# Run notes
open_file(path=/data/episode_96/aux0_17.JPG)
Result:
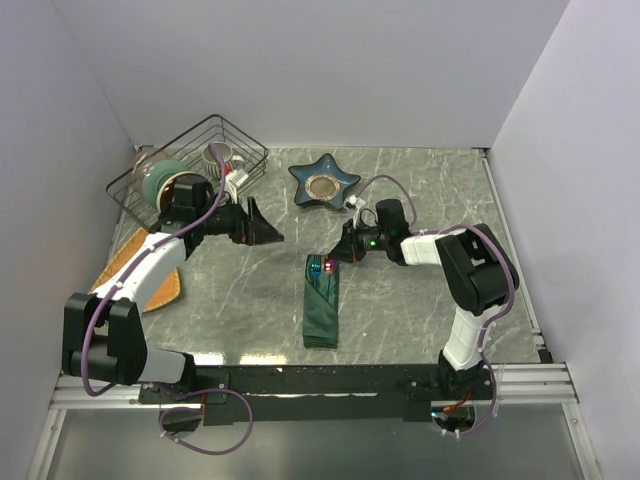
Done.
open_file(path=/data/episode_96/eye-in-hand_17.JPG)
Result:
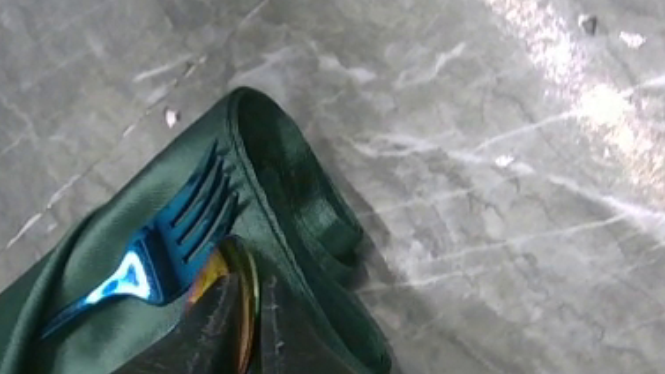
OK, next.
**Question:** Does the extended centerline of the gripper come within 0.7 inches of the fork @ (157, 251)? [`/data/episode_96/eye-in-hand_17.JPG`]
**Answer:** nope

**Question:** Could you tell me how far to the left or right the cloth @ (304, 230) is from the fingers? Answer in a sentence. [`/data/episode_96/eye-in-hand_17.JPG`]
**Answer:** Laterally, the cloth @ (304, 230) lies away from the gripper tips by 0.5 inches right.

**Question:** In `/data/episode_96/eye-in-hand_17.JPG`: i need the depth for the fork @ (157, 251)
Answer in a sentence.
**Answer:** The fork @ (157, 251) lies at roughly 7.5 inches from the camera.

